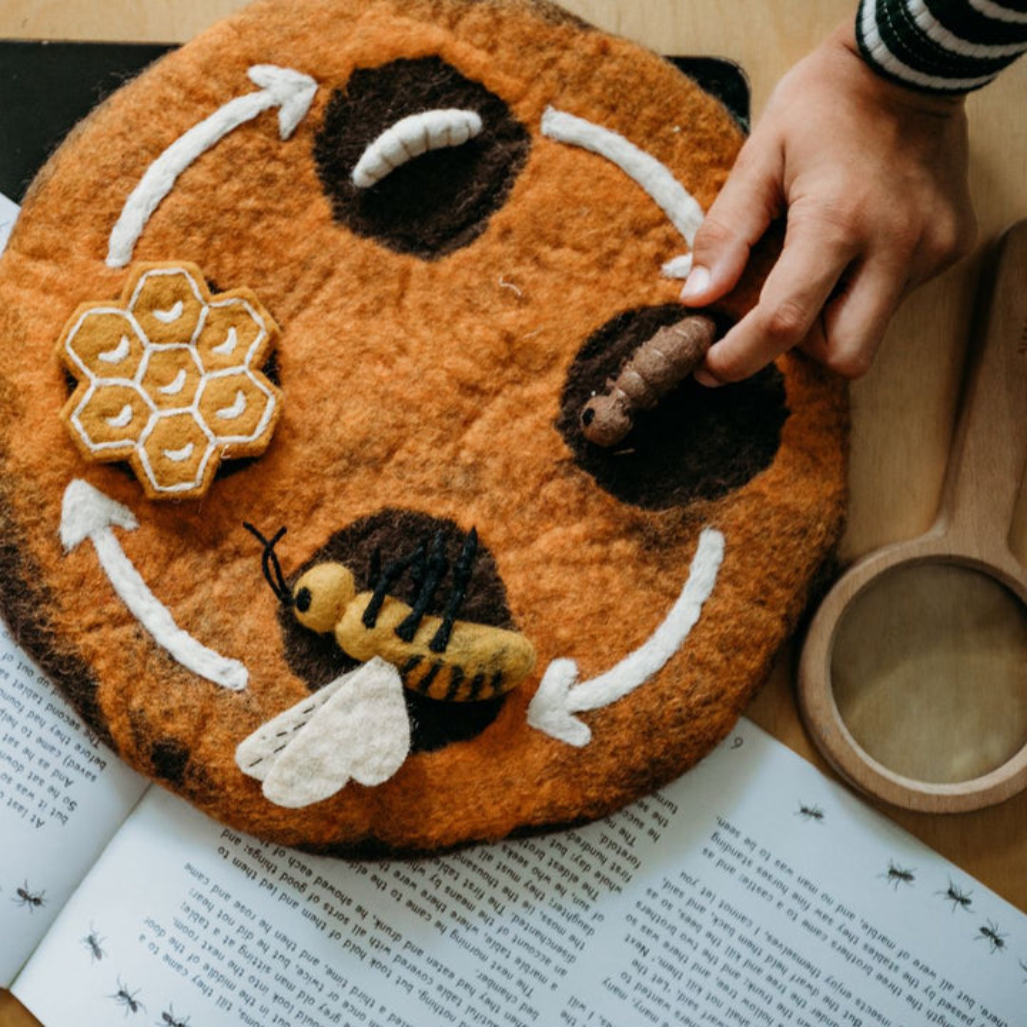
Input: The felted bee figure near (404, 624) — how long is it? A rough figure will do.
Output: 0.12 m
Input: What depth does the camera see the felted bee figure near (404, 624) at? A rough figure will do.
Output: 0.57 m
